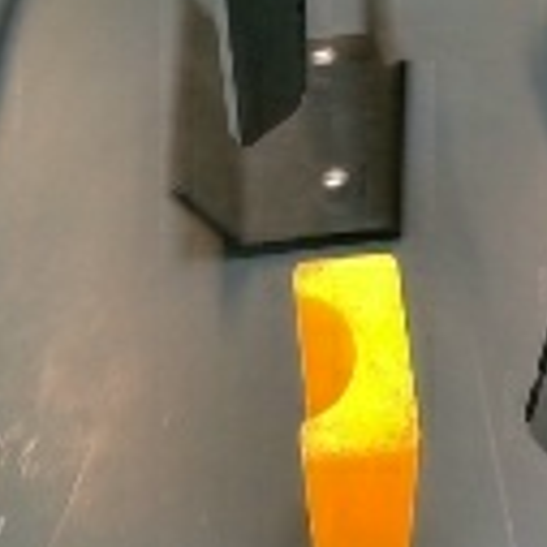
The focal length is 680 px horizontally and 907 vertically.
(1) The spot at pixel column 523, row 398 — depth, in cm? Use a full sentence.
Solution: Looking through the camera, the spot at pixel column 523, row 398 is about 27.4 centimetres away.
(2) Report the depth value at the spot at pixel column 105, row 139. Give it in cm. Use a full sentence.
Solution: Along the camera's viewing axis, the spot at pixel column 105, row 139 is 38.8 centimetres out.
(3) Which of the spot at pixel column 450, row 299 or the spot at pixel column 58, row 131 is the shorter distance from the camera? Use a full sentence.
Solution: Of the spot at pixel column 450, row 299 and the spot at pixel column 58, row 131, the shallower in depth is the spot at pixel column 450, row 299.
(4) Range to the spot at pixel column 299, row 480, in cm? Use a full sentence.
Solution: The spot at pixel column 299, row 480 appears at a camera distance of 26.7 centimetres.
(5) need distance the spot at pixel column 471, row 540 to the spot at pixel column 299, row 480
Give it in cm. Use a full sentence.
Solution: Measured in 3D, the distance from the spot at pixel column 471, row 540 to the spot at pixel column 299, row 480 is 7.0 centimetres.
